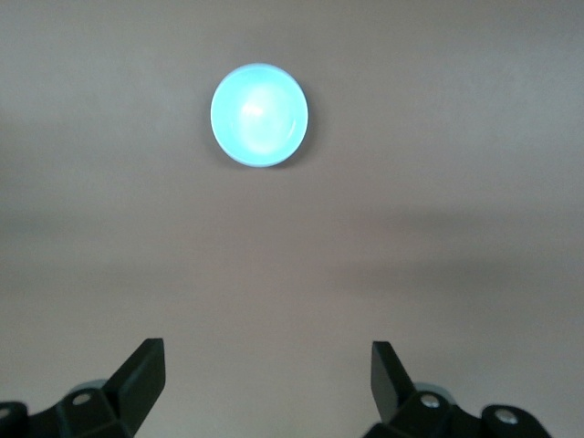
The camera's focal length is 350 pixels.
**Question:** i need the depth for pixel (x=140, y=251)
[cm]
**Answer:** ~52 cm

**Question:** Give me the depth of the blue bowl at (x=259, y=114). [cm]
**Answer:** ~46 cm

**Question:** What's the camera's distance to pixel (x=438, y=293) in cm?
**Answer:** ~52 cm

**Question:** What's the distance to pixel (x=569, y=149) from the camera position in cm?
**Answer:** ~47 cm

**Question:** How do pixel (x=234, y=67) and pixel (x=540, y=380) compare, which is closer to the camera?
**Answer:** Pixel (x=234, y=67)

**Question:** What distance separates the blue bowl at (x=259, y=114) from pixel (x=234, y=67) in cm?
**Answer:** ~7 cm

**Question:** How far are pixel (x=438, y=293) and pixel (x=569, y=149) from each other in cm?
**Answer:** ~26 cm

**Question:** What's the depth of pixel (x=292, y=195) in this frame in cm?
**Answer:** ~49 cm

